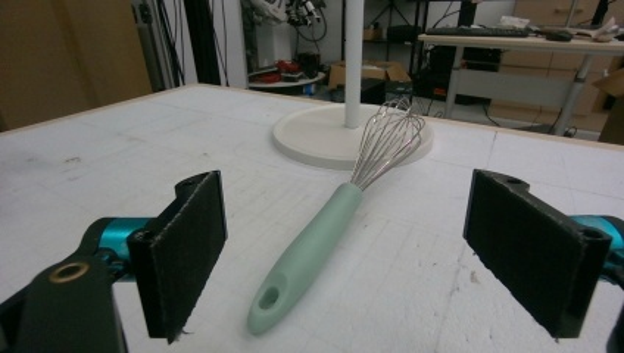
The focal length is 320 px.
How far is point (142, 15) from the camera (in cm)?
195.8
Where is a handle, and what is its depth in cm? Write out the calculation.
Location: (295, 269)
Edge pixels: (287, 247), (320, 271)
Size in the image = sqrt((320 - 287)^2 + (271 - 247)^2) = 41 px
True size: about 2.6 cm
Depth = focal length * true size / size in the image = 320 * 2.6 / 41 = 20.3 cm
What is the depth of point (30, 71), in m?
1.497
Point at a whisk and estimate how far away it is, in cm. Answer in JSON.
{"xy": [390, 137], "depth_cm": 37.6}
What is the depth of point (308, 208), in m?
0.280
